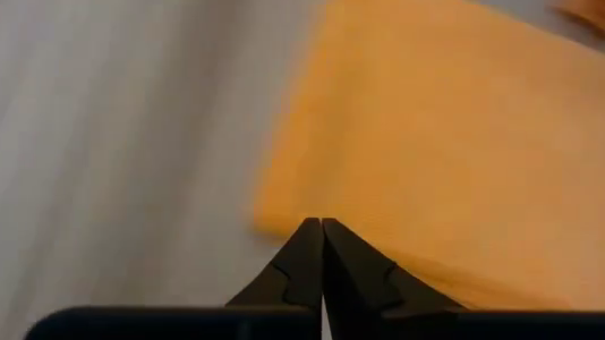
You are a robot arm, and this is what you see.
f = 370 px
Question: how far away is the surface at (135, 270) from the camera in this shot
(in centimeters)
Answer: 13.5 cm.

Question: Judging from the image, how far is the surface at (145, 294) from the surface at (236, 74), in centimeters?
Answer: 9.7 cm.

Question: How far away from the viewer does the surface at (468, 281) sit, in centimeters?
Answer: 15.9 cm.

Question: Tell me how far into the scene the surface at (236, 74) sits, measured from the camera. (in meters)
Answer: 0.161 m.

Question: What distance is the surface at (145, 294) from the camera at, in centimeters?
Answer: 13.4 cm.

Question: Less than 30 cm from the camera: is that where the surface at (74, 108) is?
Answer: Yes.

